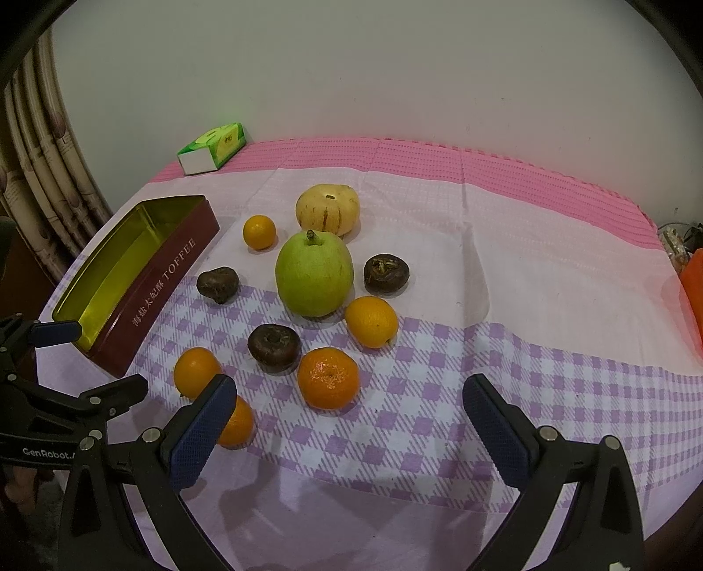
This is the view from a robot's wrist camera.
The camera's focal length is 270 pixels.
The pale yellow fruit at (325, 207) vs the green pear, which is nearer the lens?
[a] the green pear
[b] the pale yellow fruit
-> a
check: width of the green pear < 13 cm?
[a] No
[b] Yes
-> b
